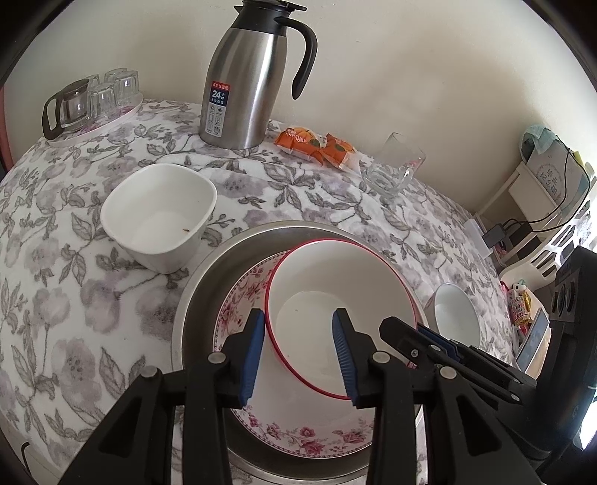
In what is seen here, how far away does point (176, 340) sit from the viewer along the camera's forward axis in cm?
12.9

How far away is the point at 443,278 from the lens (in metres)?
0.353

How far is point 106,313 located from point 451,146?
0.786 metres

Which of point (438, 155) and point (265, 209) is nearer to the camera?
point (265, 209)

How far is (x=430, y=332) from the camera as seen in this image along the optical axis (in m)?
0.145

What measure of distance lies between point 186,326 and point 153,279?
98mm

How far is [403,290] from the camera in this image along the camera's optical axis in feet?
0.551

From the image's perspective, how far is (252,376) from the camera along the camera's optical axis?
0.079 metres

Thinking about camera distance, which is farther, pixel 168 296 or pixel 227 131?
pixel 227 131

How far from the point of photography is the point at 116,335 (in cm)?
15.6

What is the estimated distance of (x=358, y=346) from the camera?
8.9 centimetres

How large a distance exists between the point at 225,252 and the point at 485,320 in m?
0.486

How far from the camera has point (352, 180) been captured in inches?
15.74

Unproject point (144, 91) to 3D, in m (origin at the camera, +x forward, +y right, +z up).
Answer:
(0.377, -0.401, 0.433)

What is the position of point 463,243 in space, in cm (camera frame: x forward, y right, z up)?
(45.7, 41.0, 3.2)

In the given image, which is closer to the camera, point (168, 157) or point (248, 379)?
point (248, 379)

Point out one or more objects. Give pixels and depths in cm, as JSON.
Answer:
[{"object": "floral plate", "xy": [298, 437], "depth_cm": 13.1}, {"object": "square bowl", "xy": [161, 216], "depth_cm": 23.8}, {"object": "red-rimmed bowl", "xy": [308, 329], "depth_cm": 17.7}]

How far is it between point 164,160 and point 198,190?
141 millimetres
